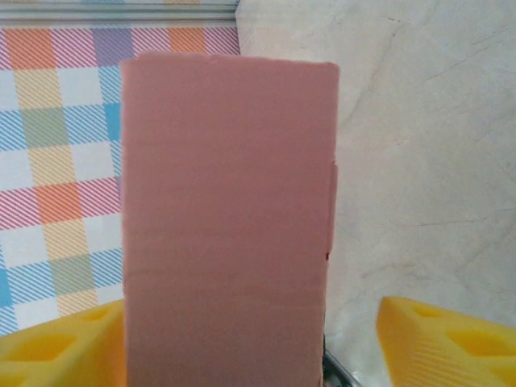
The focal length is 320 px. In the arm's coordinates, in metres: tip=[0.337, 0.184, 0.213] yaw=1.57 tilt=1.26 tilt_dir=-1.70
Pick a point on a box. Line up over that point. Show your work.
Box: pixel (226, 225)
Going straight down, the gripper lands: right of the picture
Gap right in the picture ≈ 0.009 m, after correcting for the viewing angle (in raw pixels, the point is left of the landing spot)
Gap up in the picture ≈ 0.035 m
Picture right, in the arm's axes = (cos(yaw), sin(yaw)) = (cos(1.57), sin(1.57)) = (0.001, 1.000)
Picture up, in the arm's axes = (-sin(yaw), cos(yaw)) = (-1.000, 0.001)
Move = gap right * picture right + gap up * picture up = 0.009 * (0.001, 1.000) + 0.035 * (-1.000, 0.001) = (-0.035, 0.009) m
Target = tip + move = (0.337, 0.184) + (-0.035, 0.009) = (0.302, 0.193) m
Distance to move = sqrt((-0.035)^2 + 0.009^2) = 0.036 m
Lined up to begin with (within 0.02 m)? 0.036 >= 0.02, so no
